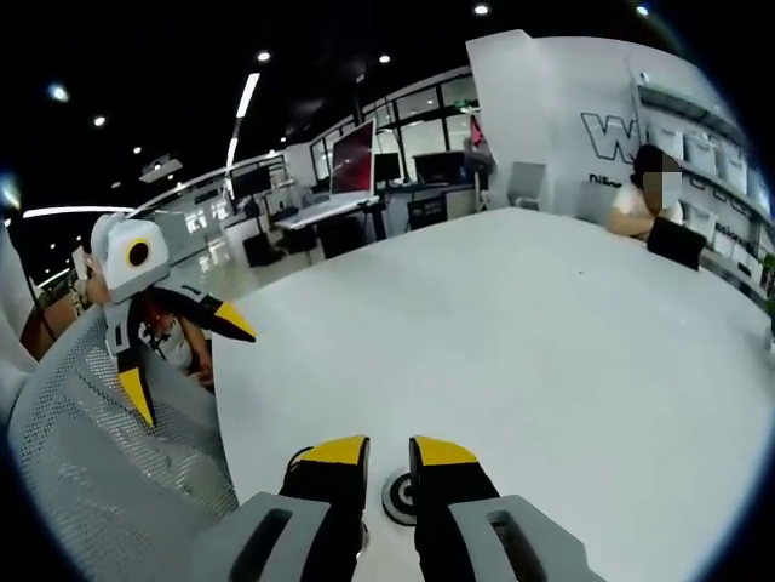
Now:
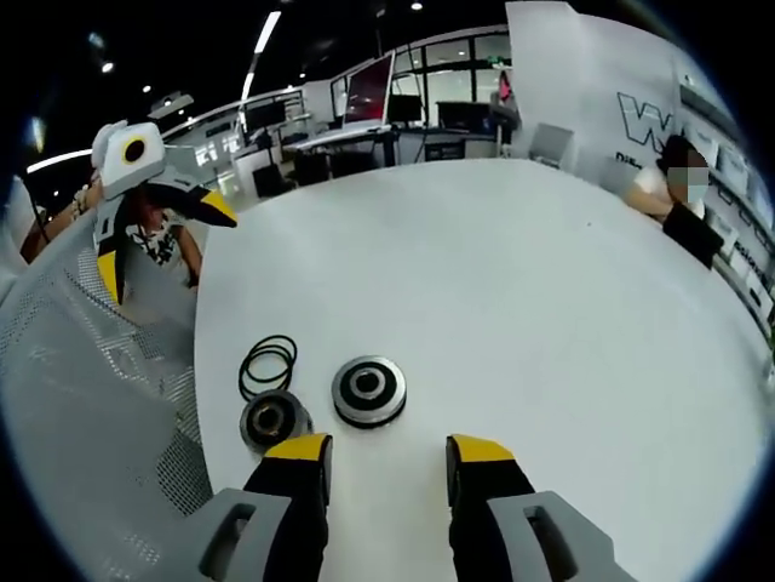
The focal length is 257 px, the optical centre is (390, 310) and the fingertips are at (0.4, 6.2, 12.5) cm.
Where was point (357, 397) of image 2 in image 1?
[402, 501]
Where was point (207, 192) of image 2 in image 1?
[218, 300]
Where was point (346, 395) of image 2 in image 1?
[395, 498]
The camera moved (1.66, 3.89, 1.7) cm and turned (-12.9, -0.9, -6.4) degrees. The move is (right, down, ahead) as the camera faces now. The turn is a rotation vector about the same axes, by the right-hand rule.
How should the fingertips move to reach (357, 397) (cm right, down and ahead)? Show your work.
Match in image 1: (402, 501)
Lens distortion: significant, but it mostly cancels in the depth
With the camera's turn undone = (402, 501) rotated by (12.9, 0.9, 6.4) degrees = (389, 423)
Shift in x = 389 - 357 = 32 px
Pixels from centre = 389 - 390 = -1 px
Depth = (focal length × move right - pixels from centre × move ahead) / shift = (257 × 1.66 - (-1) × 1.7) / 32 = (426.62 - (-1.7)) / 32 = 428.32 / 32 = 13.4 cm
Right of the camera ≈ -1.8 cm
Down from the camera ≈ 4.7 cm
Offset = (right, down, depth) - fingertips = (-1.8, 4.7, 13.4) - (0.4, 6.2, 12.5) = (-2.2, -1.5, 0.9) cm
Between the fingers? maybe
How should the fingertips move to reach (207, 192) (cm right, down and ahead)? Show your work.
Match in image 1: (218, 300)
Lens distortion: too large to triangulate
Estimated depth ≈ 18.5 cm
Right of the camera ≈ -17.9 cm
Down from the camera ≈ -11.6 cm
Offset = (right, down, depth) - fingertips = (-17.9, -11.6, 18.5) - (0.4, 6.2, 12.5) = (-18.3, -17.8, 6.0) cm
Between the fingers? no
